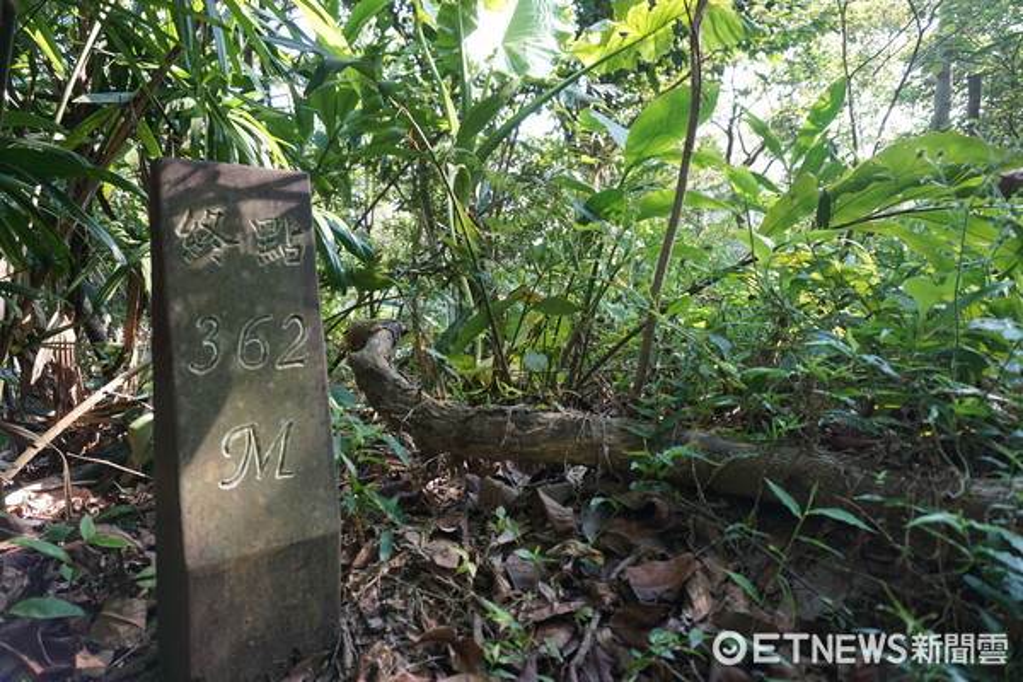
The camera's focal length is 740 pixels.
Teleop here, how wide is the brown dried leaf at column 660, row 578 so I can set the jaws? 0.061 metres
Checking: how far is the brown dried leaf at column 660, row 578 from my camera right now? 1.102 metres
Not the pixel distance, the real one: how far is the brown dried leaf at column 660, row 578 from the fallen log at column 643, row 439? 0.241 metres
